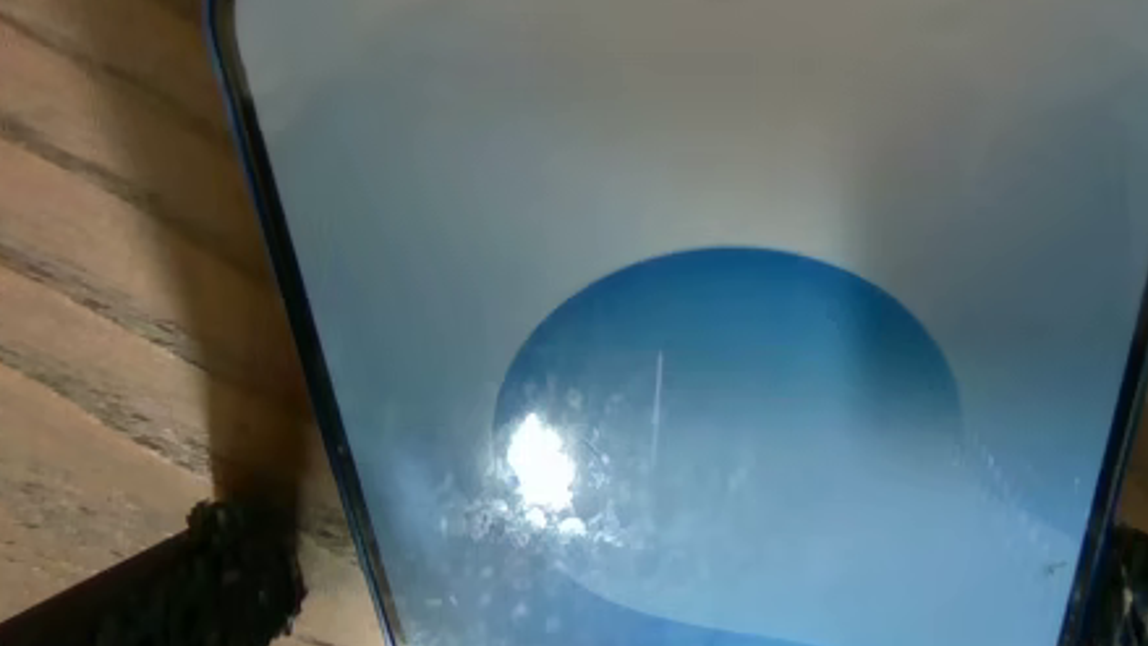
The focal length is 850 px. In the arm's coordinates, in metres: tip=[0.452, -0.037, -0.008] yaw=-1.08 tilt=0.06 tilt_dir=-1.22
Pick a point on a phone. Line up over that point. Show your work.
Phone: pixel (720, 150)
Spot straight below the gripper: (669, 568)
Error right in the image ~ 0.004 m
Error up in the image ~ 0.050 m
Image right, in the arm's axes = (cos(yaw), sin(yaw)) = (cos(-1.08), sin(-1.08)) = (0.471, -0.882)
Image up, in the arm's axes = (-sin(yaw), cos(yaw)) = (0.882, 0.471)
Move = error right * image right + error up * image up = 0.004 * (0.471, -0.882) + 0.050 * (0.882, 0.471) = (0.046, 0.020) m
Target = tip + move = (0.452, -0.037) + (0.046, 0.020) = (0.498, -0.017) m
Distance to move = sqrt(0.046**2 + 0.020**2) = 0.050 m
Lined up before the move (within 0.02 m)? 0.050 >= 0.02, so no
